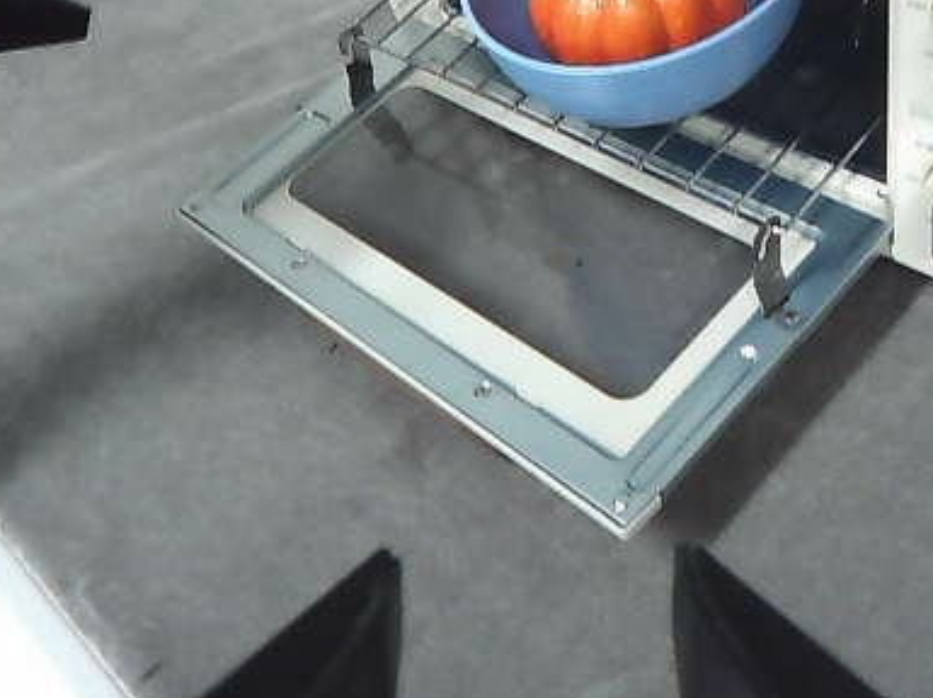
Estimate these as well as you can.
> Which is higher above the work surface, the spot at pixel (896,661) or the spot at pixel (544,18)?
the spot at pixel (544,18)
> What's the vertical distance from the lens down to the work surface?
37 centimeters
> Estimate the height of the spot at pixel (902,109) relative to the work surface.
11 centimeters
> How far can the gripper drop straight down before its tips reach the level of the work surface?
26 centimeters
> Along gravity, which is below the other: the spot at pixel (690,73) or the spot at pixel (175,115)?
the spot at pixel (175,115)
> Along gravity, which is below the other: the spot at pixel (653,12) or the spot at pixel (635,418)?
the spot at pixel (635,418)
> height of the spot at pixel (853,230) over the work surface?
4 centimeters
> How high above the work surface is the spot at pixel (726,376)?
4 centimeters
